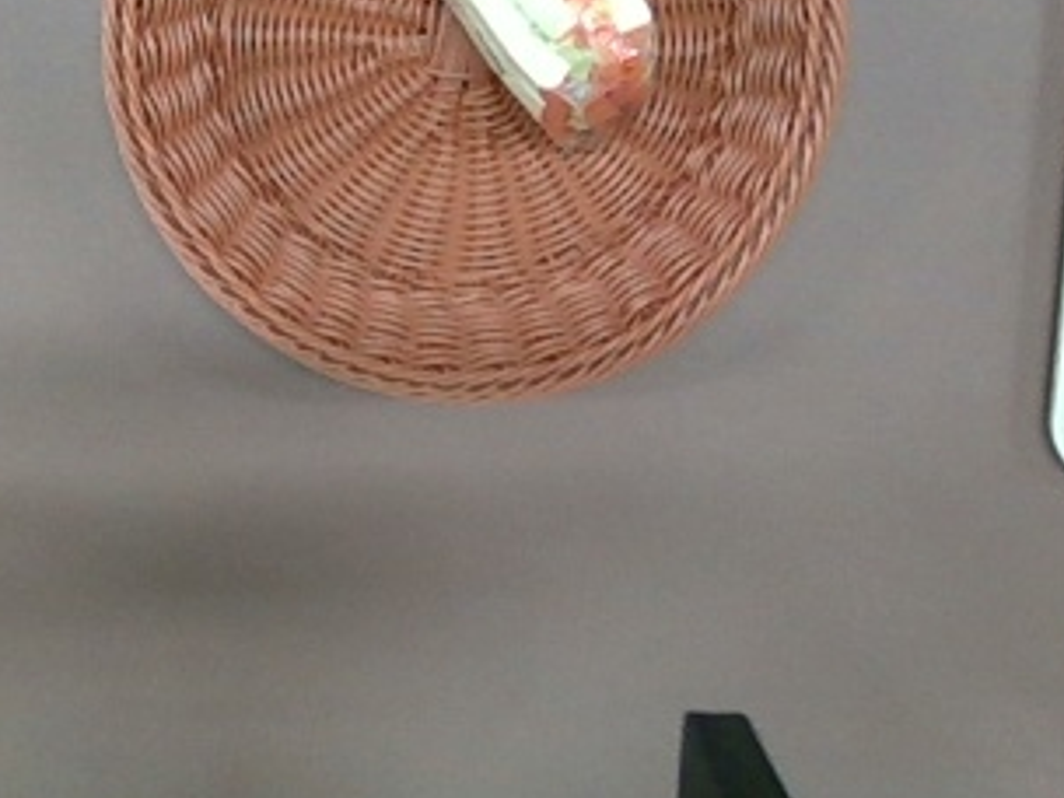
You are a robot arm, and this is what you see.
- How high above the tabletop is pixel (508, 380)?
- About 52 millimeters.
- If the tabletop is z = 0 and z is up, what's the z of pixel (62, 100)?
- About 0 millimeters.
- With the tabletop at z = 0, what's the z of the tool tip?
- About 452 millimeters.
